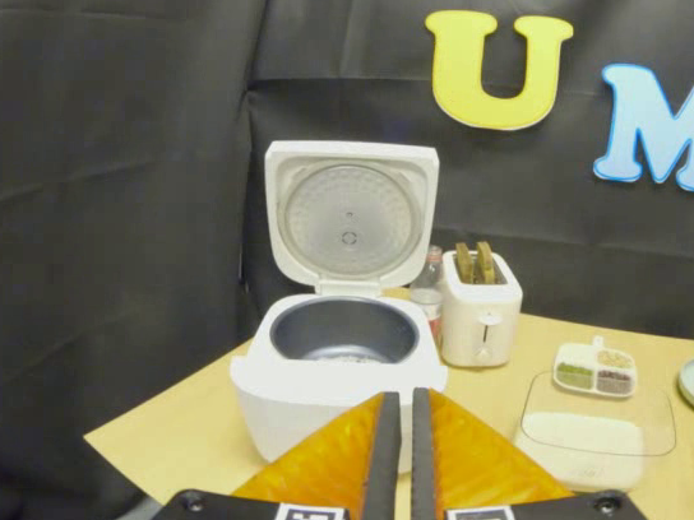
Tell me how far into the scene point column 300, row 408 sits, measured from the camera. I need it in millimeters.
386
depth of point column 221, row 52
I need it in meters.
0.96
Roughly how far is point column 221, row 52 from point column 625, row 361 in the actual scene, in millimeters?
1307
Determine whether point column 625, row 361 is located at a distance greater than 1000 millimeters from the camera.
no
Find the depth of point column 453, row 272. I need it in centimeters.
77
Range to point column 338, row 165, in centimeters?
56
